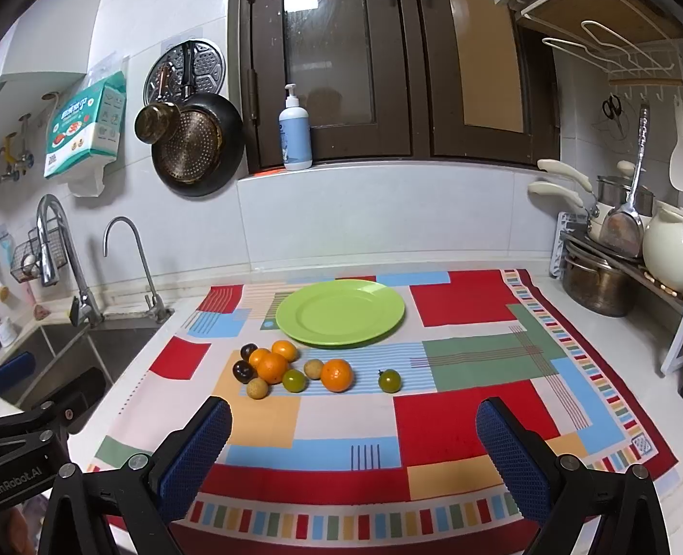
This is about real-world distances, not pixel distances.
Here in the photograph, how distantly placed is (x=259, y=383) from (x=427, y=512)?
0.795 ft

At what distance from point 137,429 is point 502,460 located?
407mm

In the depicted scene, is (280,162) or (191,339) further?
(280,162)

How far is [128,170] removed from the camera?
21.65 inches

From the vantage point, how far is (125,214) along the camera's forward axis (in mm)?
594

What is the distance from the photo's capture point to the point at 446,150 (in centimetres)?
59.2

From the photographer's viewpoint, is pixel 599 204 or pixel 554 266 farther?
pixel 554 266

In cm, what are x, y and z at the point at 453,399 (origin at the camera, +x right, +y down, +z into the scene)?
(13.2, 14.2, 31.3)

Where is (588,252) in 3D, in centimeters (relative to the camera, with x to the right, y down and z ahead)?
(49.1, -6.7, 44.2)

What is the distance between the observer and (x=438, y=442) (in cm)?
25.9

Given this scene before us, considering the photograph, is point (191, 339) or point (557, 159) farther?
point (557, 159)

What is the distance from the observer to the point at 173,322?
0.548 meters

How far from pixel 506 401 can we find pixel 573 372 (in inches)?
5.27

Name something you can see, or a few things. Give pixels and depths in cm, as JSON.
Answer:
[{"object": "green plate", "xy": [340, 313], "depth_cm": 51.6}, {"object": "larger orange", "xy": [336, 375], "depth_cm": 33.4}, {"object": "patterned cloth", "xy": [446, 412], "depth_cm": 29.5}]

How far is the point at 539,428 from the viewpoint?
245 mm

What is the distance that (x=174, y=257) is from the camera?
64.2 cm

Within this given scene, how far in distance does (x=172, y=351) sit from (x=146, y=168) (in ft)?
1.421

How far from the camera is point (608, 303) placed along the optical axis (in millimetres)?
412
